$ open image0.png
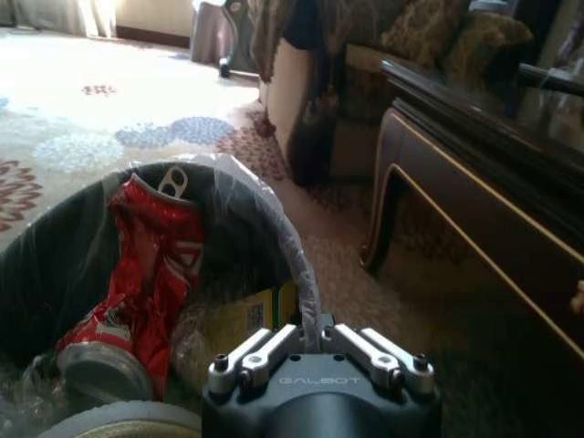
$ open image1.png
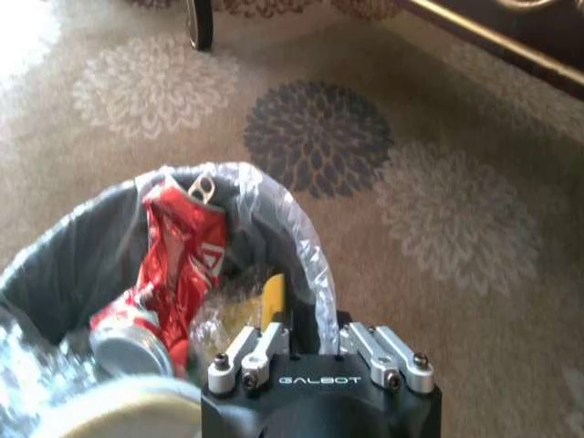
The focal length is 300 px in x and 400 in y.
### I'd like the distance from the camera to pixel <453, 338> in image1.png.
49.8 cm

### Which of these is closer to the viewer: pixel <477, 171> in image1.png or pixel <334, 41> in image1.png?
pixel <477, 171> in image1.png

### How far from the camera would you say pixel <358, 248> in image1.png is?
58.0 cm

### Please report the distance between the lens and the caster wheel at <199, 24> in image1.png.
88.7 cm

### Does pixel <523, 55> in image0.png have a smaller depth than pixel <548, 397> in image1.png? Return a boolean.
false

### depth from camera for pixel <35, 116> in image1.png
73.4 cm

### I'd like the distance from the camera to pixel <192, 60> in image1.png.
90.6 cm

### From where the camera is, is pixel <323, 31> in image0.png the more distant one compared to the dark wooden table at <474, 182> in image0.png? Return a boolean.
true

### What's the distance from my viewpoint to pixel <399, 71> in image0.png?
79.1 cm

